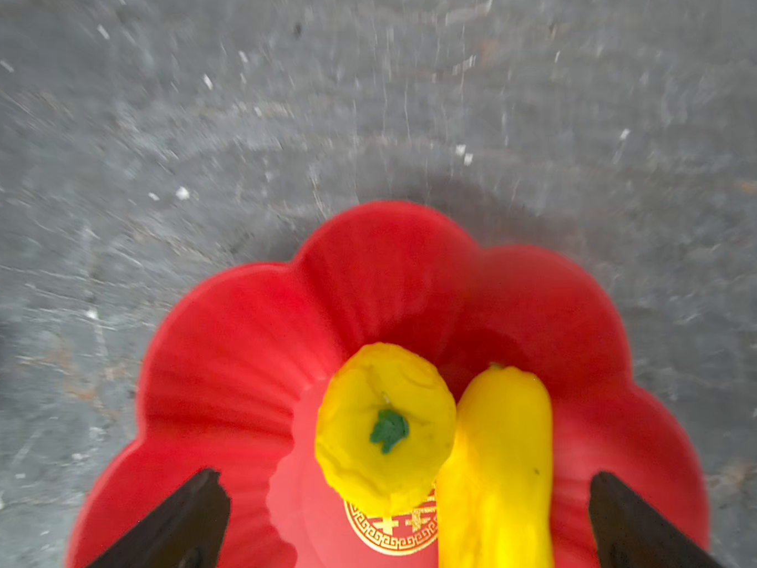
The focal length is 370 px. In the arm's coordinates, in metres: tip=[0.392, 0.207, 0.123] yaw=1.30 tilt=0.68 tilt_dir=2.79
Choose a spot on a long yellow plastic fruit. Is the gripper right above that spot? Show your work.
Long yellow plastic fruit: at (494, 478)
Where the gripper would land: (403, 444)
Offset right in the image ≈ 0.038 m
Offset up in the image ≈ -0.016 m
Image right, in the arm's axes = (cos(yaw), sin(yaw)) = (cos(1.30), sin(1.30)) = (0.267, 0.964)
Image up, in the arm's axes = (-sin(yaw), cos(yaw)) = (-0.964, 0.267)
Move = offset right × image right + offset up × image up = 0.038 × (0.267, 0.964) + (-0.016) × (-0.964, 0.267) = (0.026, 0.032) m
New position = tip + move = (0.392, 0.207) + (0.026, 0.032) = (0.418, 0.239) m
Distance to move = √(0.026² + 0.032²) = 0.041 m
Lined up (within 0.02 m)? 0.041 ≥ 0.02, so no
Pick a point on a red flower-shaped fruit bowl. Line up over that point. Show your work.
Red flower-shaped fruit bowl: at (391, 278)
Where the gripper would land: (403, 444)
Offset right in the image ≈ -0.005 m
Offset up in the image ≈ 0.066 m
Image right, in the arm's axes = (cos(yaw), sin(yaw)) = (cos(1.30), sin(1.30)) = (0.267, 0.964)
Image up, in the arm's axes = (-sin(yaw), cos(yaw)) = (-0.964, 0.267)
Move = offset right × image right + offset up × image up = -0.005 × (0.267, 0.964) + 0.066 × (-0.964, 0.267) = (-0.065, 0.013) m
New position = tip + move = (0.392, 0.207) + (-0.065, 0.013) = (0.327, 0.220) m
Distance to move = √((-0.065)² + 0.013²) = 0.066 m
Lined up before the move (within 0.02 m)? 0.066 ≥ 0.02, so no
